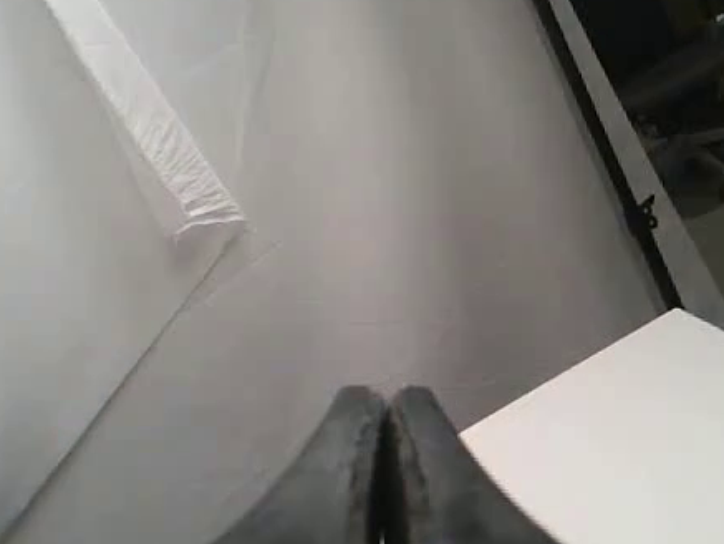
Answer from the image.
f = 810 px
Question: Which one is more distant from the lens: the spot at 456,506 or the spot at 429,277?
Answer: the spot at 429,277

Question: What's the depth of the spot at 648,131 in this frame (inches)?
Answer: 139.6 inches

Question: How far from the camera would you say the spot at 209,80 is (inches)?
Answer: 42.1 inches

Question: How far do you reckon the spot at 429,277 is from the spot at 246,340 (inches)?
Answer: 10.7 inches

